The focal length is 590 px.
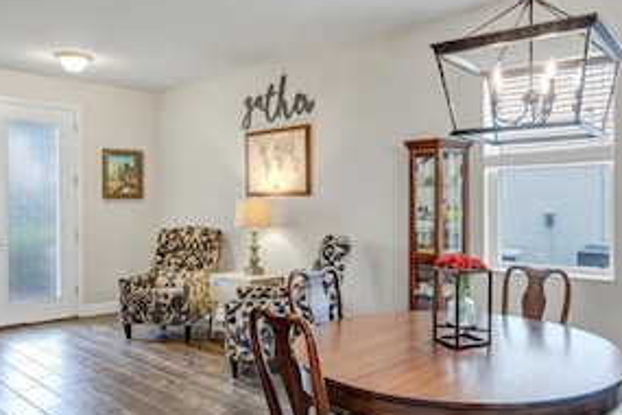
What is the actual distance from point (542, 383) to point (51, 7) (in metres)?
4.06

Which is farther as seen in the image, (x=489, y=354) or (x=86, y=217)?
(x=86, y=217)

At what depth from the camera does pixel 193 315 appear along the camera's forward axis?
224 inches

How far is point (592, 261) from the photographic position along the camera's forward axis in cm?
367

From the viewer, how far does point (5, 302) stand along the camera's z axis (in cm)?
621

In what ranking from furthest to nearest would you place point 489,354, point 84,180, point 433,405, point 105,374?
point 84,180 → point 105,374 → point 489,354 → point 433,405

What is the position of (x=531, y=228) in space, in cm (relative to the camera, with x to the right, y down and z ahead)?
(152, 14, 398)

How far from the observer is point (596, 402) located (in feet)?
5.80

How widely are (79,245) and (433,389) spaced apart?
570 centimetres

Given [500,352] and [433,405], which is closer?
[433,405]

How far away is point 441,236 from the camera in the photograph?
4.14 metres

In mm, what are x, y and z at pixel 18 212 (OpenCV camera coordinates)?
(-3014, 61, 6307)

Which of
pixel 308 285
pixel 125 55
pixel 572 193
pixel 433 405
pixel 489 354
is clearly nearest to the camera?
pixel 433 405

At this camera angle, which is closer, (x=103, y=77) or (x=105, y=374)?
(x=105, y=374)

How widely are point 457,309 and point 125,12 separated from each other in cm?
336

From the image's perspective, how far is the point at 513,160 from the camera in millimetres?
4003

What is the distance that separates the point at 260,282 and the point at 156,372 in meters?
1.25

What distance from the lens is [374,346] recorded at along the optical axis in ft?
7.72

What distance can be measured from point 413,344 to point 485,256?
1.95 metres

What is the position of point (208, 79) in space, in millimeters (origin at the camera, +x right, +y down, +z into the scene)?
(-1107, -1399, 6573)

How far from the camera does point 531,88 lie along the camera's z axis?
2.24m

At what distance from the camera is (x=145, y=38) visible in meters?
5.05

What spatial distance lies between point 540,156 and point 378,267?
1571 mm
